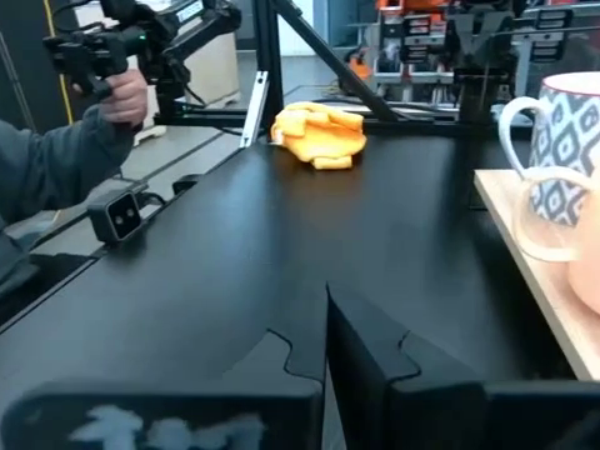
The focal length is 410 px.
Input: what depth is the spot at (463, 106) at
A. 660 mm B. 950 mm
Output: A. 660 mm
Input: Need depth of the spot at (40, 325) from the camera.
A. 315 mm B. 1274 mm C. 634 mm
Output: A. 315 mm
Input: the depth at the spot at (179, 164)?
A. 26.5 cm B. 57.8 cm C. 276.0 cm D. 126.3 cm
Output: C. 276.0 cm
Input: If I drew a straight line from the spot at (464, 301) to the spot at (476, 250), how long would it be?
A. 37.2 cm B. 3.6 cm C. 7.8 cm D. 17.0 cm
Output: C. 7.8 cm
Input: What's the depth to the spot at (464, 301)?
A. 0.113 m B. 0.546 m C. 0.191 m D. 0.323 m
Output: D. 0.323 m
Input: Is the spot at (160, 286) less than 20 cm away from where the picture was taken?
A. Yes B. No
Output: B. No
